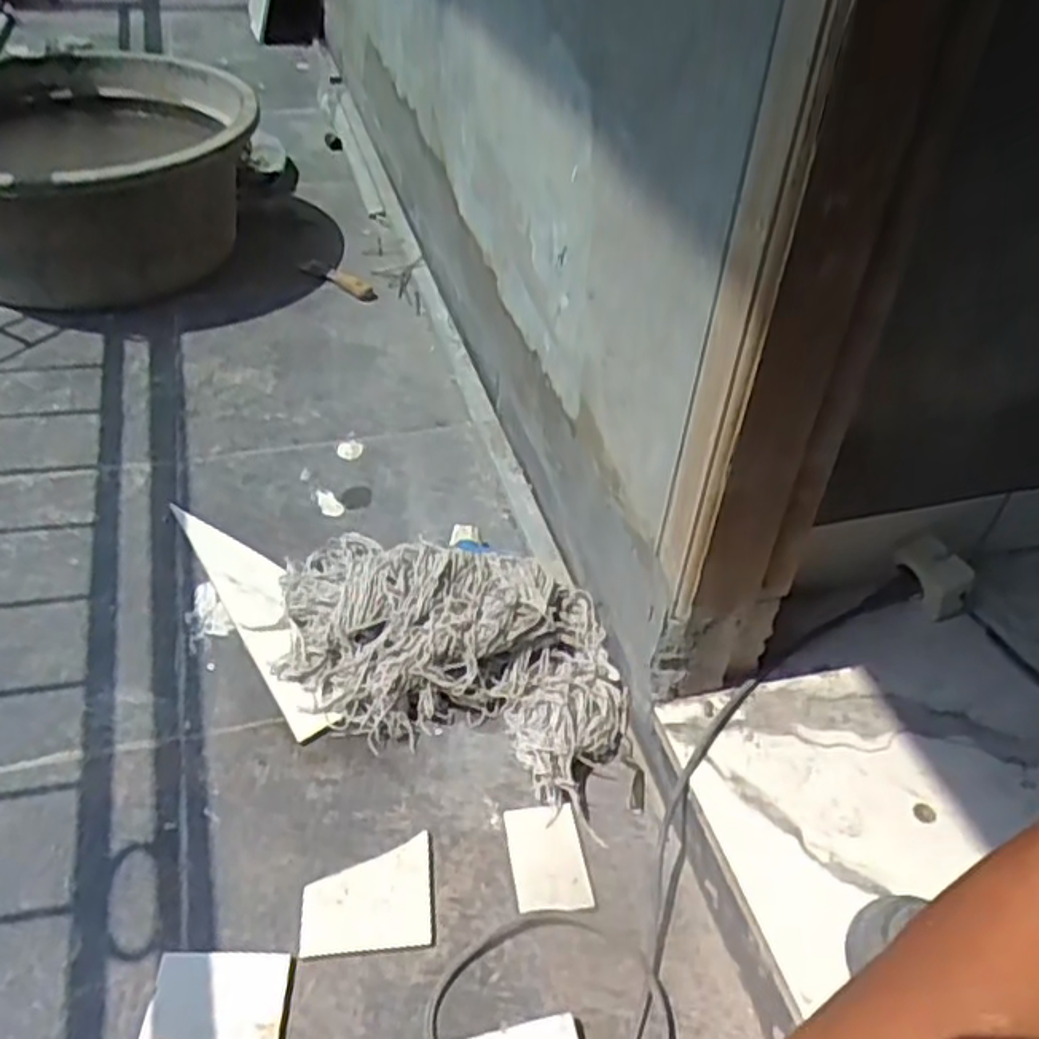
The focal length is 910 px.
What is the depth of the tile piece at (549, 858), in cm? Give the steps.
Opposite edges: (539, 806), (557, 911)
Real span ≈ 8.6 cm
Apparent span = √((557 - 539)² + (911 - 806)²) = 107 px
Distance = focal length × real span / apparent span = 910 × 8.6 / 107 = 73.1 cm
